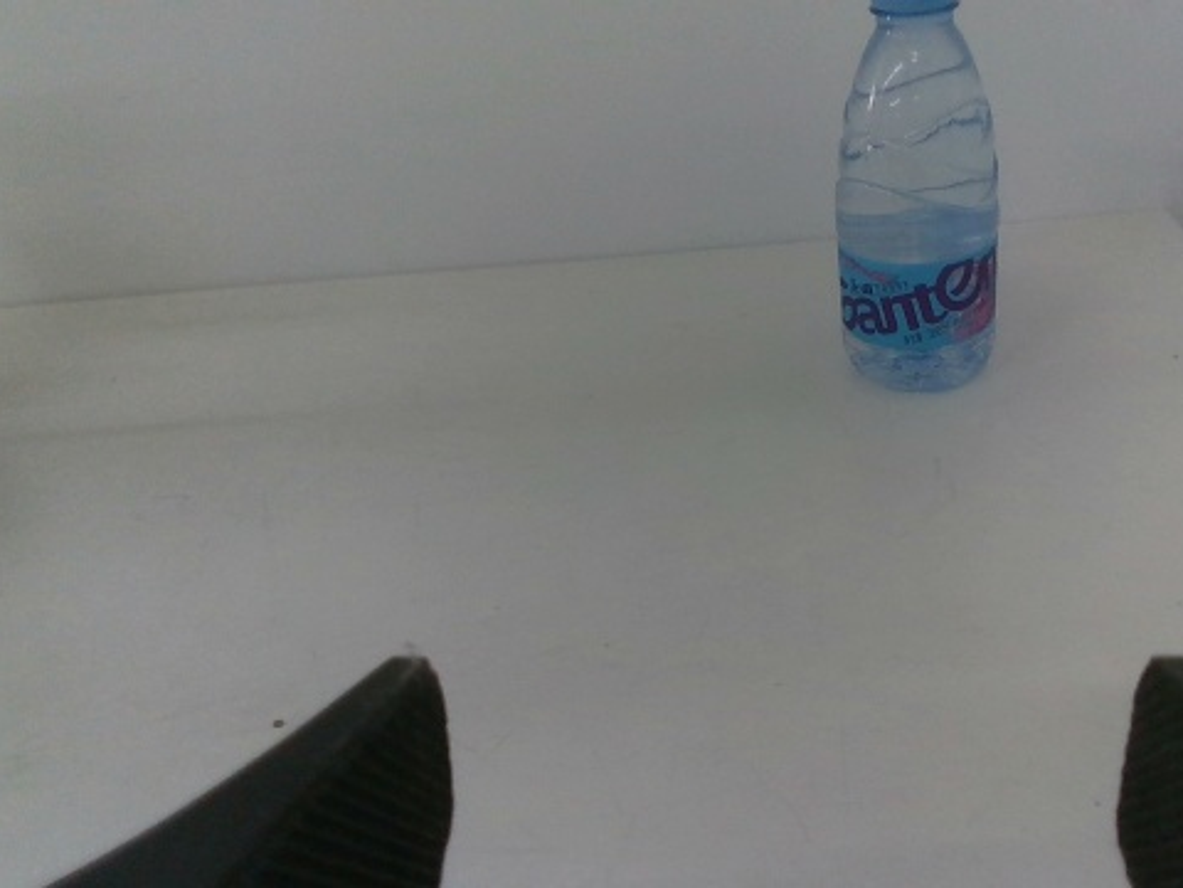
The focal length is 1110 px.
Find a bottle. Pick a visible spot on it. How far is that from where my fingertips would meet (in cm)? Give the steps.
Where the fingertips would meet: pixel (779, 750), depth ≈ 11.9 cm
Bottle: pixel (915, 186), depth ≈ 42.3 cm
Forward = object depth − fingertip depth = 42.3 − 11.9 = 30.4 cm
Right of the fingertips ≈ 7.0 cm
Down from the fingertips ≈ -13.2 cm
Straight-line distance = √(forward² + right² + down²) = √(30.4² + 7.0² + (-13.2)²) = 33.9 cm
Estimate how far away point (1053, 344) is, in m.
0.50
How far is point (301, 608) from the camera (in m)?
0.38
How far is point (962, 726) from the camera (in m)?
0.31
